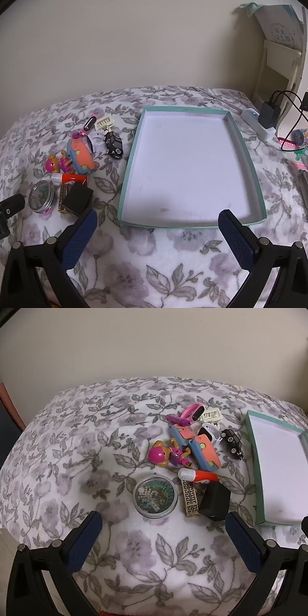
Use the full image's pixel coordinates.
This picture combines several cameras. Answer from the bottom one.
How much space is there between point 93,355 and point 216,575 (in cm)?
83.2

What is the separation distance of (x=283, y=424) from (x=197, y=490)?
34.4 cm

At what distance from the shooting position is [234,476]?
248 mm

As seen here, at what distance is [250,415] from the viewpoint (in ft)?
1.048

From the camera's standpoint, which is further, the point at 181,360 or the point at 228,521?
the point at 181,360

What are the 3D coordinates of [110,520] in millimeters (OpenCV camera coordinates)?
(-77, 98, 229)

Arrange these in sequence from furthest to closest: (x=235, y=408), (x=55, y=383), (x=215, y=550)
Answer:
1. (x=55, y=383)
2. (x=235, y=408)
3. (x=215, y=550)

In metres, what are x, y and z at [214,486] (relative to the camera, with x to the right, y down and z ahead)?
(0.092, 0.036, 0.204)

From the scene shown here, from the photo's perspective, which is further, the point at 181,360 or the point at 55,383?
the point at 55,383

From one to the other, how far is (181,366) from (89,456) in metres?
0.469

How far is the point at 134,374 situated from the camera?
1.798 ft

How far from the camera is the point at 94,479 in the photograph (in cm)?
28.0

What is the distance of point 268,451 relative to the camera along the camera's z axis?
10.51 inches

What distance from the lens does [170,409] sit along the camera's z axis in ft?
1.248

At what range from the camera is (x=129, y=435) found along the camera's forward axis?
337 mm

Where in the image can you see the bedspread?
(140,557)

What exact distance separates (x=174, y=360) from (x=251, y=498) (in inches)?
21.07

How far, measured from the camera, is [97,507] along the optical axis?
0.803 feet
